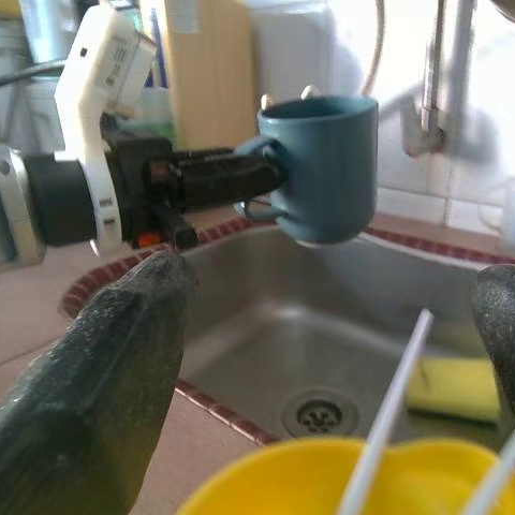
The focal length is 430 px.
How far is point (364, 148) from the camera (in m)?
0.280
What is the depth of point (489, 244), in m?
0.499
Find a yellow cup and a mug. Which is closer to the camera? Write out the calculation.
Yellow cup: at (297, 476), depth ≈ 14.9 cm
Mug: at (319, 138), depth ≈ 26.3 cm
Compare the depths: 14.9 < 26.3
Closer to the camera: yellow cup
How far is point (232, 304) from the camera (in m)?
0.583
